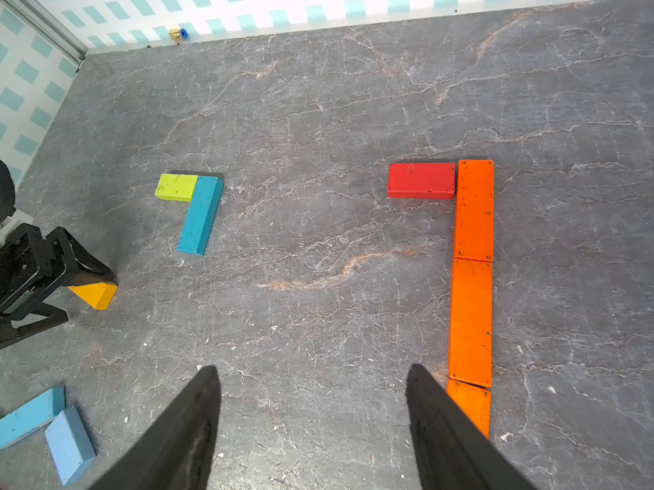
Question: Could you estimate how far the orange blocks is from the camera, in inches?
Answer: 10.2 inches

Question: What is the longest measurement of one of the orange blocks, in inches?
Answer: 3.5 inches

